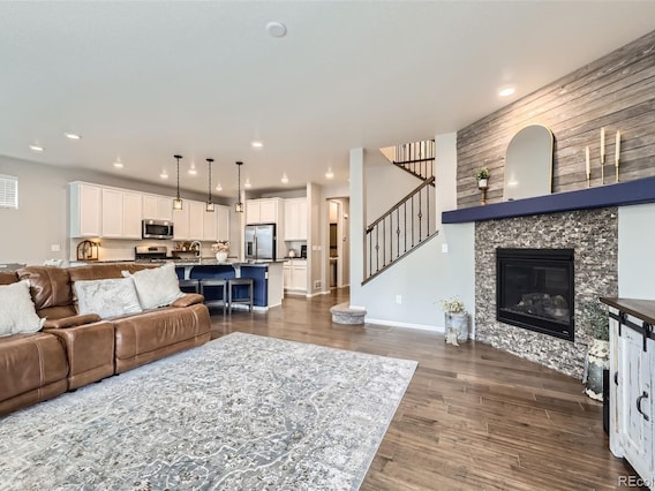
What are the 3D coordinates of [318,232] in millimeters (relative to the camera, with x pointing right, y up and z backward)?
(-235, 351, -7818)

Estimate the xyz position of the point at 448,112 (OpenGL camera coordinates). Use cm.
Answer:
(143, 158, -353)

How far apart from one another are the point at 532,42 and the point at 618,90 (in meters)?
0.88

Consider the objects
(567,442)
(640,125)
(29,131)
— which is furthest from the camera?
(29,131)

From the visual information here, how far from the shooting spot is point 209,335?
359cm

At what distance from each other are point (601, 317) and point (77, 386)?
4.38 meters

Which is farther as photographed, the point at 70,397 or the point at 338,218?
the point at 338,218

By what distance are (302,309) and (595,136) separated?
15.9 ft

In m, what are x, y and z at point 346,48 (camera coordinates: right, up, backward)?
(0.15, 1.57, -2.35)

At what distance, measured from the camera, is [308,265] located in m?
7.46

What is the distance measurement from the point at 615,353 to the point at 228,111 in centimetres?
397

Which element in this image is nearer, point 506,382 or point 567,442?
point 567,442

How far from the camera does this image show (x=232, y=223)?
8.97 metres

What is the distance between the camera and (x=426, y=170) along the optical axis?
20.3ft

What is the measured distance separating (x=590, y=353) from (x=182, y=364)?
3673mm

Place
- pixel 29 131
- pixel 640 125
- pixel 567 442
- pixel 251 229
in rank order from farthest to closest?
pixel 251 229
pixel 29 131
pixel 640 125
pixel 567 442

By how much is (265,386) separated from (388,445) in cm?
114

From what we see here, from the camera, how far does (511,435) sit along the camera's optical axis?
1.89 metres

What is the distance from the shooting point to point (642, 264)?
230cm

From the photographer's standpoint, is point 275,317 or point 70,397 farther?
point 275,317

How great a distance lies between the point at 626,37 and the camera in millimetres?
2309

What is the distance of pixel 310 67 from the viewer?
2.59 metres

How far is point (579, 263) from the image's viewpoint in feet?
8.98
